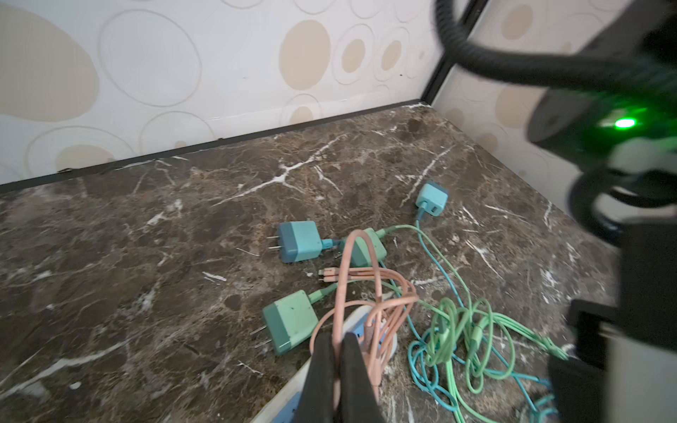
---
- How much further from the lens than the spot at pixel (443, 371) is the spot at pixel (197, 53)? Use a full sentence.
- Compared with the spot at pixel (443, 371), the spot at pixel (197, 53) is farther from the lens by 6.0 cm.
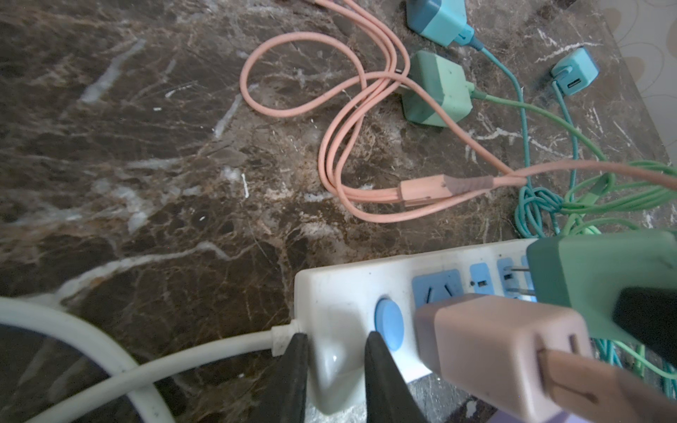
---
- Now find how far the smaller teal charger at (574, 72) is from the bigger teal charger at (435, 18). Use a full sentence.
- The 3D distance between the bigger teal charger at (435, 18) and the smaller teal charger at (574, 72) comes to 22.9 cm.
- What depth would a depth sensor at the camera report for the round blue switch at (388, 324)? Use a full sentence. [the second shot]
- From the lens, the round blue switch at (388, 324) is about 10.3 cm away.
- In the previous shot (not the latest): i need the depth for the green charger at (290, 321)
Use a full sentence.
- Measured from the camera, the green charger at (290, 321) is 22.3 cm away.
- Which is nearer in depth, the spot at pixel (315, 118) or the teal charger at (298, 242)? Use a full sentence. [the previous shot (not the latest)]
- Of the spot at pixel (315, 118) and the teal charger at (298, 242), nearest the camera position is the teal charger at (298, 242).
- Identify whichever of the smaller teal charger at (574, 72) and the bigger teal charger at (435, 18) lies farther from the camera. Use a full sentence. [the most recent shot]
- From the camera's viewpoint, the farther of the smaller teal charger at (574, 72) and the bigger teal charger at (435, 18) is the smaller teal charger.
